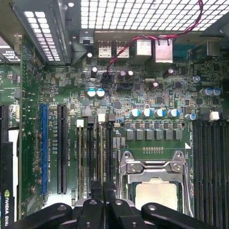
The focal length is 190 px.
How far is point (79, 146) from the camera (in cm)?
18.8
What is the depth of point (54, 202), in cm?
19.5
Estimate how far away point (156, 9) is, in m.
0.137
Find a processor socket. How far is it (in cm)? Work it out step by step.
Position in the image: (155, 191)
Edge pixels: (119, 183), (189, 183)
Size in pixels = 189 - 119 = 70 px
True size ≈ 7.6 cm
Distance = focal length × true size / size in pixels = 190 × 7.6 / 70 = 20.6 cm
